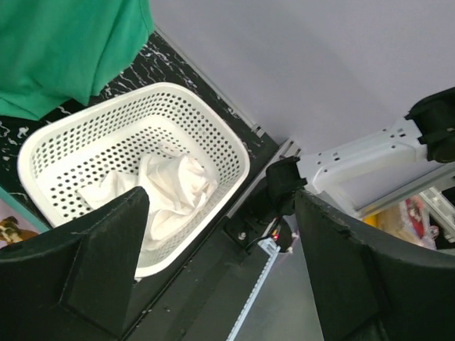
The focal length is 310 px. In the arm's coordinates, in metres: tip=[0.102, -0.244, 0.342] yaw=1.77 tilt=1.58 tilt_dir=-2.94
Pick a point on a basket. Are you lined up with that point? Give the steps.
Basket: at (70, 153)
Spot straight below the gripper: (78, 324)
Gap right in the image: about -0.084 m
Gap up in the image: about 0.225 m
Image right, in the arm's axes = (cos(yaw), sin(yaw)) = (cos(1.77), sin(1.77)) = (-0.198, 0.980)
Image up, in the arm's axes = (-sin(yaw), cos(yaw)) = (-0.980, -0.198)
Move = gap right * image right + gap up * image up = -0.084 * (-0.198, 0.980) + 0.225 * (-0.980, -0.198) = (-0.204, -0.127) m
Goal = tip + move = (0.102, -0.244) + (-0.204, -0.127) = (-0.102, -0.371) m
Distance to move = sqrt((-0.204)^2 + (-0.127)^2) = 0.240 m
Lined up (within 0.02 m)? 0.240 >= 0.02, so no
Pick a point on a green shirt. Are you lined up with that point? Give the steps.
Green shirt: at (59, 28)
Spot straight below the gripper: (78, 324)
Gap right in the image: about -0.147 m
Gap up in the image: about 0.278 m
Image right, in the arm's axes = (cos(yaw), sin(yaw)) = (cos(1.77), sin(1.77)) = (-0.198, 0.980)
Image up, in the arm's axes = (-sin(yaw), cos(yaw)) = (-0.980, -0.198)
Move = gap right * image right + gap up * image up = -0.147 * (-0.198, 0.980) + 0.278 * (-0.980, -0.198) = (-0.243, -0.199) m
Goal = tip + move = (0.102, -0.244) + (-0.243, -0.199) = (-0.141, -0.443) m
Distance to move = sqrt((-0.243)^2 + (-0.199)^2) = 0.314 m
Lined up (within 0.02 m)? 0.314 >= 0.02, so no
